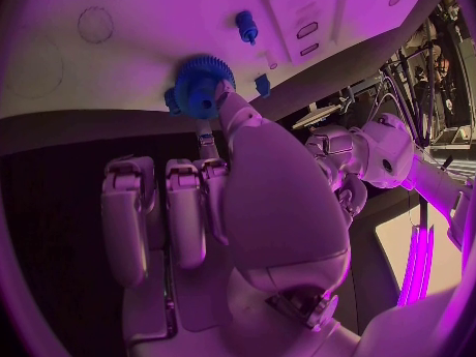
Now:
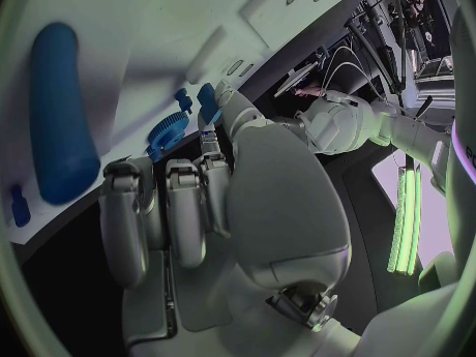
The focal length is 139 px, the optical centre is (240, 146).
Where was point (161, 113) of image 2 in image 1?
[210, 33]
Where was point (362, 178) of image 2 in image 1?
[364, 235]
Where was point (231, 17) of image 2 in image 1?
out of view
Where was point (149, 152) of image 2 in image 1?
[167, 98]
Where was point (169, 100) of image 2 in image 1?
[228, 17]
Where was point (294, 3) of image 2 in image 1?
out of view
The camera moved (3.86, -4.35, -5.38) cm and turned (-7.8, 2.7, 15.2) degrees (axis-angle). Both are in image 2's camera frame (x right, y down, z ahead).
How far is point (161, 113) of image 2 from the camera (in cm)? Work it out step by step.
Match in image 1: (210, 33)
Lens distortion: too large to triangulate
Depth ≈ 13.5 cm
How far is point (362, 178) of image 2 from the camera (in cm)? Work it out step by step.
Match in image 1: (364, 235)
Lens distortion: too large to triangulate
Depth ≈ 163.8 cm
